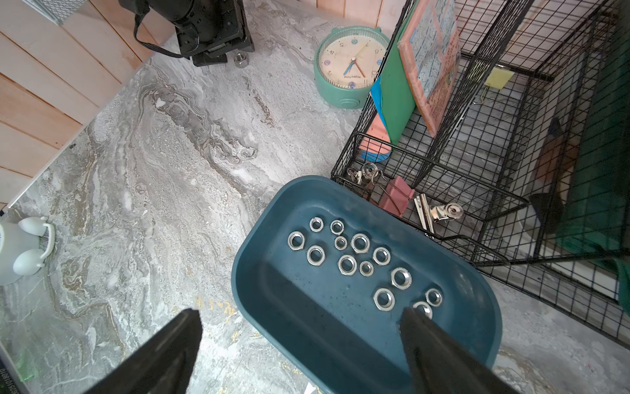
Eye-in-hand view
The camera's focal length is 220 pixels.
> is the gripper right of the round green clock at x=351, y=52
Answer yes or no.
no
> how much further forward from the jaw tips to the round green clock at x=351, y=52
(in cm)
That'd be 35.3 cm.
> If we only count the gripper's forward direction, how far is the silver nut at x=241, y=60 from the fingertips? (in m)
Approximately 0.417 m.
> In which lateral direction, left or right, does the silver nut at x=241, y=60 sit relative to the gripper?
Left, no doubt.
